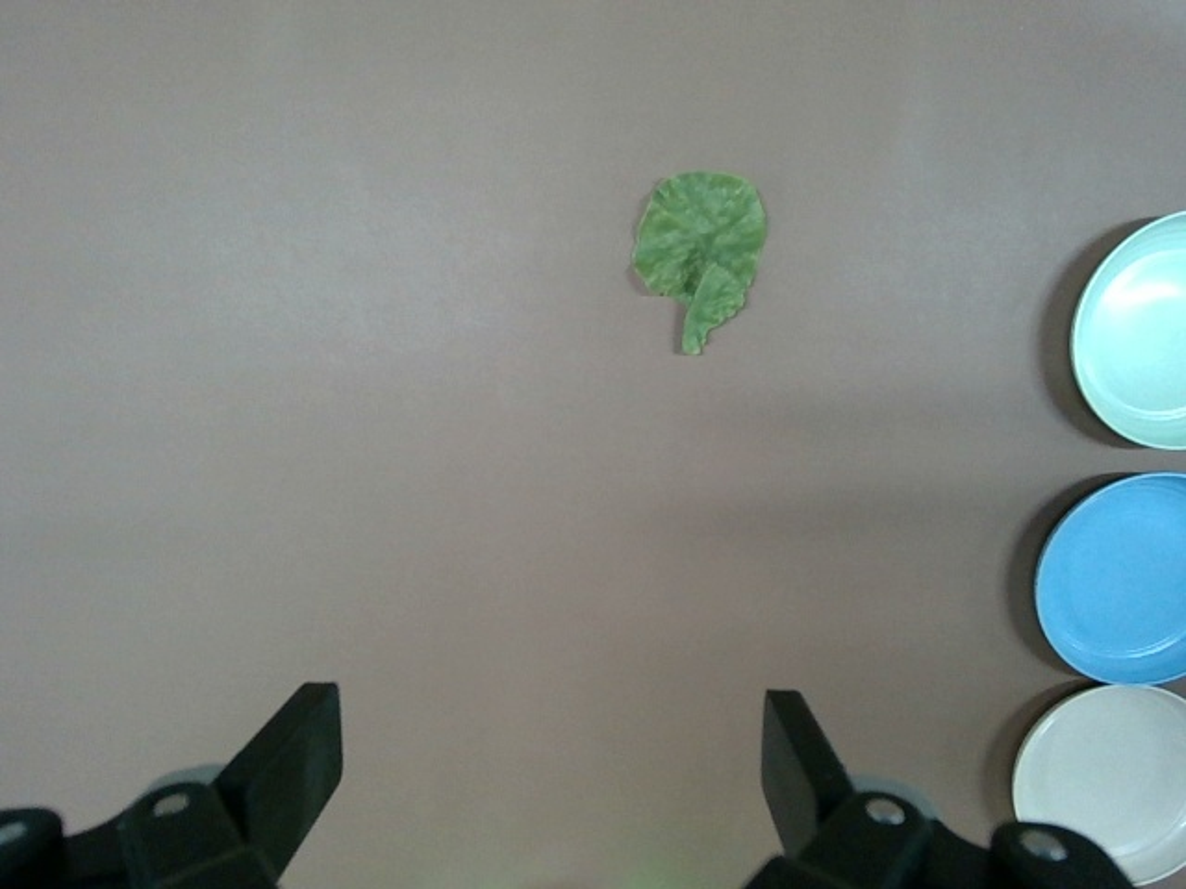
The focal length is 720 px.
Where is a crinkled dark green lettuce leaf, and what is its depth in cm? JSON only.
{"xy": [701, 230], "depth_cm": 59.6}
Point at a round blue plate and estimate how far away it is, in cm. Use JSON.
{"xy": [1114, 556], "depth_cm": 63.9}
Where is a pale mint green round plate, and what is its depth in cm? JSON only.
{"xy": [1131, 319], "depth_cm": 60.6}
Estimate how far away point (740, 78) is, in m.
0.582
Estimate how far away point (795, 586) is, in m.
0.653
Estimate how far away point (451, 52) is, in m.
0.578
